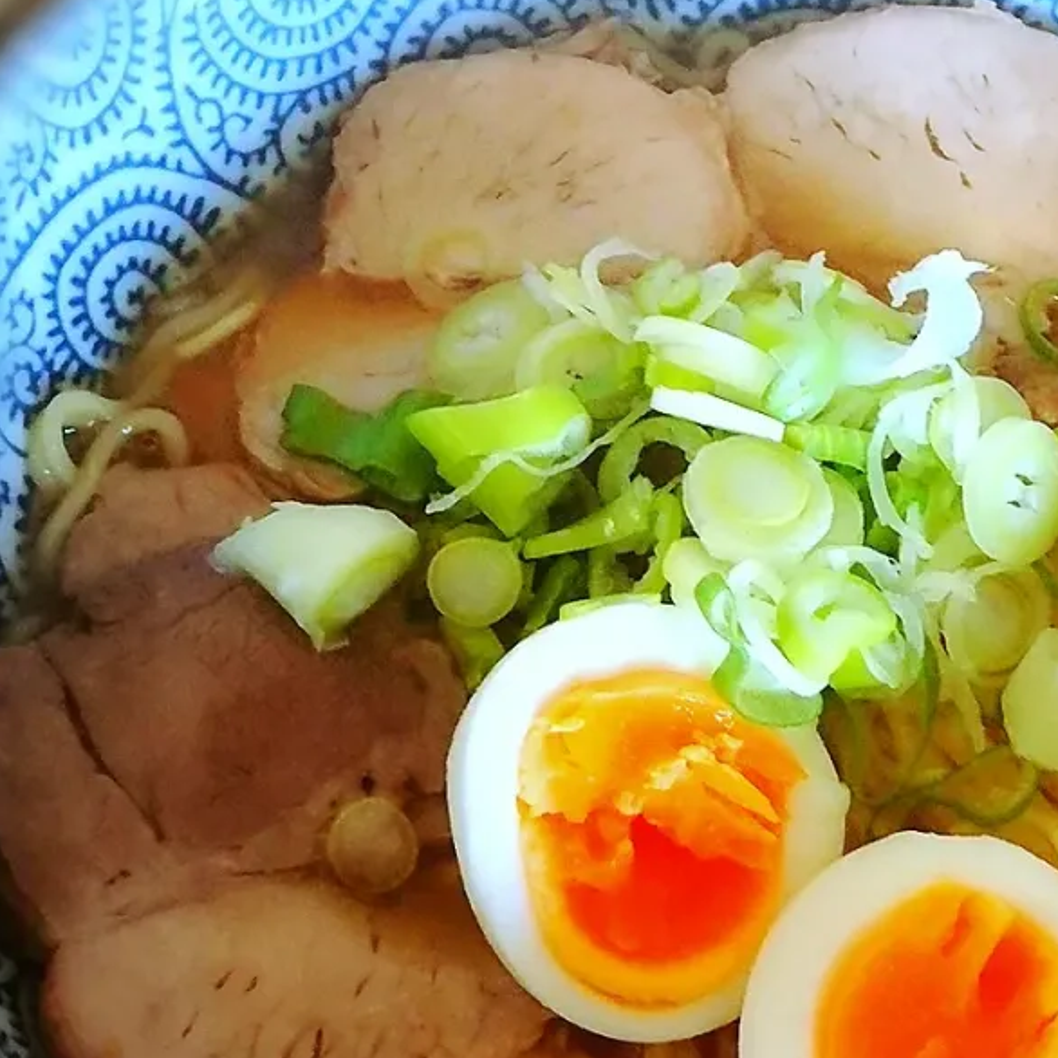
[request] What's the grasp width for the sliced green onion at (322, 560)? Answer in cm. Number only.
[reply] 1.6
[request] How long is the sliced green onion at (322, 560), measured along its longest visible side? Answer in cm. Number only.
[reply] 2.2
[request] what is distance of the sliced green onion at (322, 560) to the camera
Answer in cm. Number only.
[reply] 31.6
